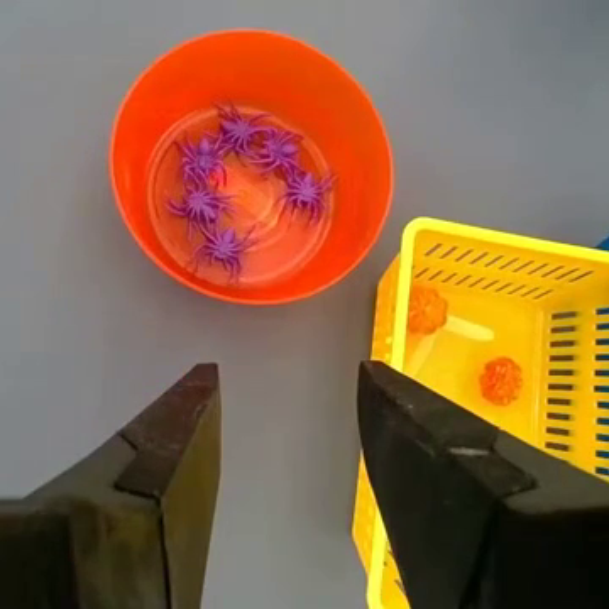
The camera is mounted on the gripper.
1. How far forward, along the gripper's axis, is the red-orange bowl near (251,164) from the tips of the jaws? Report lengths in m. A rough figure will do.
0.18
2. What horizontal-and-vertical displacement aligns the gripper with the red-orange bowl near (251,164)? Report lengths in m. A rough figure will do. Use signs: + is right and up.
+0.00, +0.03
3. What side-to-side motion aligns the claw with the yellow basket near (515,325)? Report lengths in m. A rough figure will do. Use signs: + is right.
+0.13
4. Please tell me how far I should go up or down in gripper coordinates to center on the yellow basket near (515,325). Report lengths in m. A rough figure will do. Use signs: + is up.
-0.05
